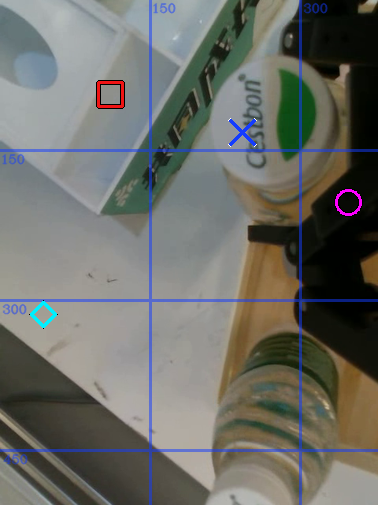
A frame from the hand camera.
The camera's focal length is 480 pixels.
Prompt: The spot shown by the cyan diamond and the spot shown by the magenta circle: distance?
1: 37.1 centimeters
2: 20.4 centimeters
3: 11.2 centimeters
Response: 1

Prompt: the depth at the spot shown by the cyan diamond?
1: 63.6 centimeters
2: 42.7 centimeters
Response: 2

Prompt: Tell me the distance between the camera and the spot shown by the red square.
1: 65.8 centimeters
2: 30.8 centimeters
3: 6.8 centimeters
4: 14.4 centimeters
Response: 2

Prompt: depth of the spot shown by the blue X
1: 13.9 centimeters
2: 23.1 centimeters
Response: 1

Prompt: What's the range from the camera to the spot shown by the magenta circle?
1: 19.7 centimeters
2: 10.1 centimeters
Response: 2

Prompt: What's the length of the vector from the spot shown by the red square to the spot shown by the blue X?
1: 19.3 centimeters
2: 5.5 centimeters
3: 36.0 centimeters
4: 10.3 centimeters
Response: 1

